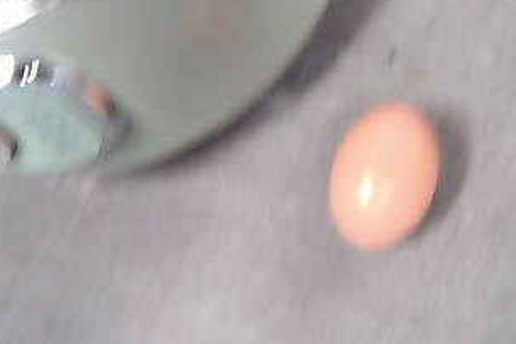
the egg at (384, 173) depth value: 30.7 centimeters
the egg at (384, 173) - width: 4.3 centimeters
